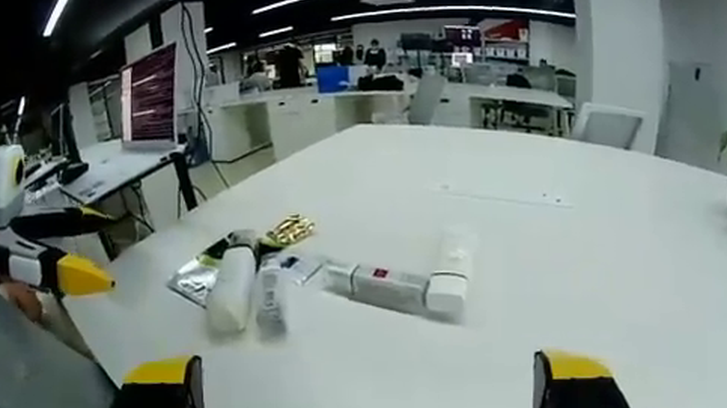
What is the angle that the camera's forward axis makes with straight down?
65 degrees
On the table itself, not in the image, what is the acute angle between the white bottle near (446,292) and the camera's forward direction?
21 degrees
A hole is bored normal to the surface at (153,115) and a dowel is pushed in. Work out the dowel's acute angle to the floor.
12 degrees
